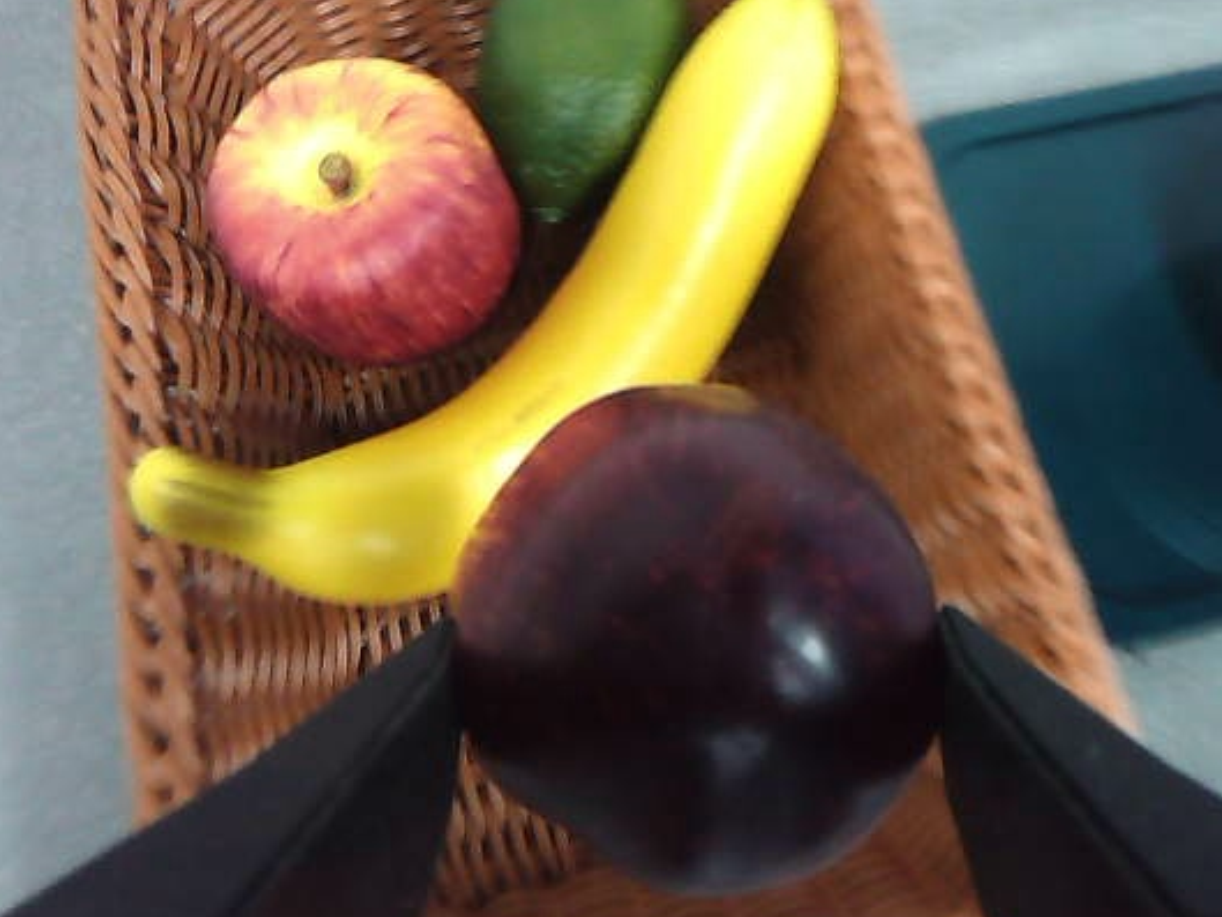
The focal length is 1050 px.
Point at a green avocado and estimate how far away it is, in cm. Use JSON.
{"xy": [578, 56], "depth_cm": 25.9}
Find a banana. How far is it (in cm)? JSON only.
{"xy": [560, 345], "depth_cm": 25.3}
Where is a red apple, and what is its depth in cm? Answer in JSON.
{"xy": [363, 206], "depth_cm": 23.5}
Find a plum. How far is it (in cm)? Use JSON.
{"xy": [698, 634], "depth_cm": 9.9}
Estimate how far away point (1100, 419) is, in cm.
30.1
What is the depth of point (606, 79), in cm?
26.1
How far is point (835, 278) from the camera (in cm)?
27.9
